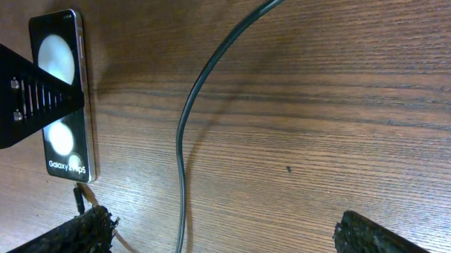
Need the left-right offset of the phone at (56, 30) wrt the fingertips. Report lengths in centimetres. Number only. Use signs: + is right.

-16.3

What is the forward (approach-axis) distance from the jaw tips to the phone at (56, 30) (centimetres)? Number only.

17.3

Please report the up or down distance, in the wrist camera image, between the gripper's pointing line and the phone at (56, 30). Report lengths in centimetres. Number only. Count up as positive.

+6.6

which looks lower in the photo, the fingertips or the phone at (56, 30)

the fingertips

